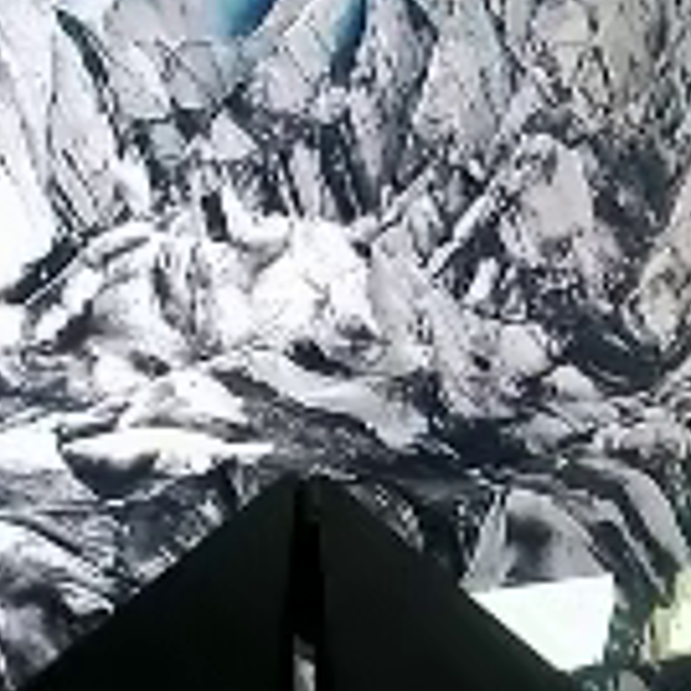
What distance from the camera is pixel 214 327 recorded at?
0.489 m

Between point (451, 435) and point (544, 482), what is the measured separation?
0.054 meters

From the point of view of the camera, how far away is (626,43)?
626 millimetres

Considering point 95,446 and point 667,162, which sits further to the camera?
point 667,162

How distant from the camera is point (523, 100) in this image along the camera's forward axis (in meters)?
0.587

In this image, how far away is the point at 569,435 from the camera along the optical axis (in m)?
0.575

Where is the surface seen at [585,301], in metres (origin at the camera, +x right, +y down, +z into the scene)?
(0.113, -0.021, 0.590)

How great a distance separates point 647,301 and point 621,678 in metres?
0.177

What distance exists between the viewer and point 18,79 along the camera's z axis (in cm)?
45.7

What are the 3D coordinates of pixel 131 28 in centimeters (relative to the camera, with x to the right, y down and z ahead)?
(-8.5, -12.6, 48.4)

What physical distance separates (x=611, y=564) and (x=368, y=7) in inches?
10.86

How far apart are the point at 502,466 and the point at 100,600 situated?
19.3cm

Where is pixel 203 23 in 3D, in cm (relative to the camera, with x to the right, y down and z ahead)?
(-5.8, -13.2, 50.2)

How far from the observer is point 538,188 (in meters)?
0.585

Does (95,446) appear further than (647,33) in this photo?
No

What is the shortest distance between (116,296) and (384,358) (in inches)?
4.82

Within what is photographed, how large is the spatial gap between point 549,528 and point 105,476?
21.1cm

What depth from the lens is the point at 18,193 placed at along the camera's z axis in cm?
45.3

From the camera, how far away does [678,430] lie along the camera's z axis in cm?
61.0

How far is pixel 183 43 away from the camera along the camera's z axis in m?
0.496

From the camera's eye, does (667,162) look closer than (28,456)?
No
